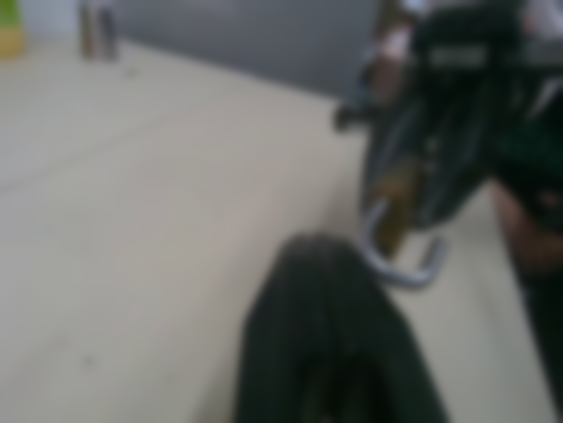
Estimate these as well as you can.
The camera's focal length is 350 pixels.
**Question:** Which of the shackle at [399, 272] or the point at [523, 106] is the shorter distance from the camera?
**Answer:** The shackle at [399, 272]

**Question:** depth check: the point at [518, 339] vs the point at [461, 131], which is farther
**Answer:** The point at [518, 339]

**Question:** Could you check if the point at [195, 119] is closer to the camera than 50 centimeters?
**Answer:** Yes

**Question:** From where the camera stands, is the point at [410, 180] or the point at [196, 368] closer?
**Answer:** The point at [410, 180]

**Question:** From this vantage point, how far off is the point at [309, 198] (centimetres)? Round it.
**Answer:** ~30 centimeters

